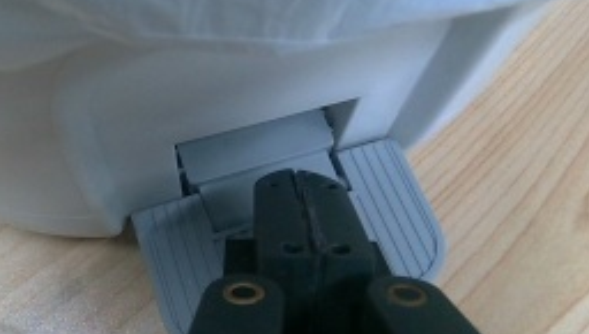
1. camera to the surface at x=42, y=279 distance pls
Roughly is fine. Don't use digits.
Eleven centimetres.
2. depth from camera for the surface at x=24, y=302
Roughly is fine. Don't use digits.
Eleven centimetres.
3. i need the depth for the surface at x=484, y=272
Roughly is fine. Don't use digits.
Twelve centimetres.
4. distance camera the surface at x=401, y=118
Roughly is fine. Don't use digits.
Twelve centimetres.
5. Quick one: depth of the surface at x=514, y=28? Roughly is fine. Don't use digits.
Nine centimetres.
